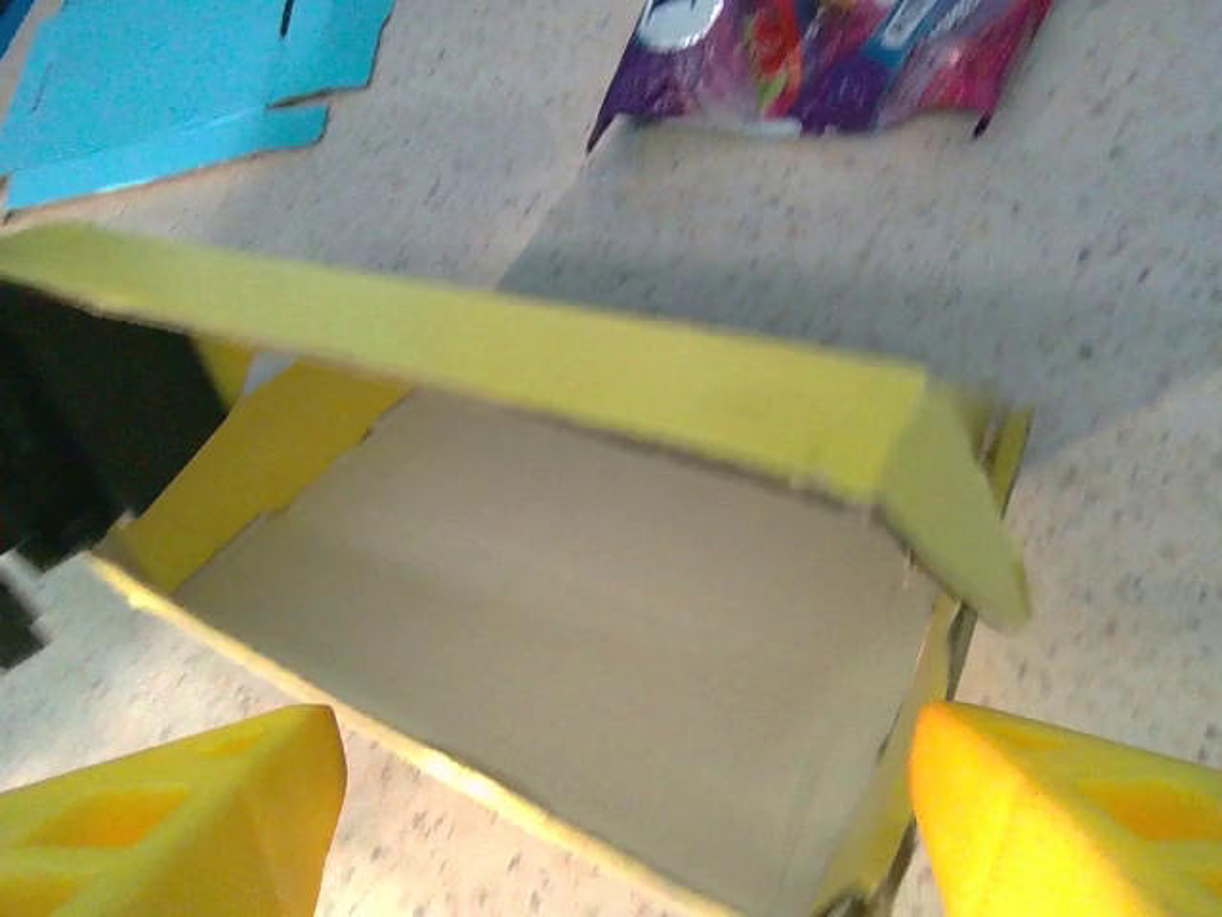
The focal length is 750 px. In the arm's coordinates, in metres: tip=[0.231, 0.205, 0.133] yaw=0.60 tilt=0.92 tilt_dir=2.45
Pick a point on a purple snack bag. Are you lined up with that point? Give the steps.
Purple snack bag: pixel (753, 65)
Where the gripper would land if it went straight down: (775, 767)
Offset right in the image ≈ 0.017 m, after correcting for the viewing angle (in raw pixels, the point is left of the landing spot)
Offset up in the image ≈ 0.222 m
Image right, in the arm's axes = (cos(yaw), sin(yaw)) = (cos(0.60), sin(0.60)) = (0.825, 0.565)
Image up, in the arm's axes = (-sin(yaw), cos(yaw)) = (-0.565, 0.825)
Move = offset right × image right + offset up × image up = 0.017 × (0.825, 0.565) + 0.222 × (-0.565, 0.825) = (-0.111, 0.193) m
Goal = tip + move = (0.231, 0.205) + (-0.111, 0.193) = (0.120, 0.398) m
Length of the move = √((-0.111)² + 0.193²) = 0.223 m
Lined up (within 0.02 m)? 0.223 ≥ 0.02, so no
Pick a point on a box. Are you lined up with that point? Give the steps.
Box: pixel (646, 577)
Where the gripper would land if it went straight down: (775, 767)
Offset right in the image ≈ -0.034 m
Offset up in the image ≈ 0.053 m
Image right, in the arm's axes = (cos(yaw), sin(yaw)) = (cos(0.60), sin(0.60)) = (0.825, 0.565)
Image up, in the arm's axes = (-sin(yaw), cos(yaw)) = (-0.565, 0.825)
Move = offset right × image right + offset up × image up = -0.034 × (0.825, 0.565) + 0.053 × (-0.565, 0.825) = (-0.058, 0.025) m
Goal = tip + move = (0.231, 0.205) + (-0.058, 0.025) = (0.173, 0.230) m
Length of the move = √((-0.058)² + 0.025²) = 0.063 m
Lined up (within 0.02 m)? 0.063 ≥ 0.02, so no
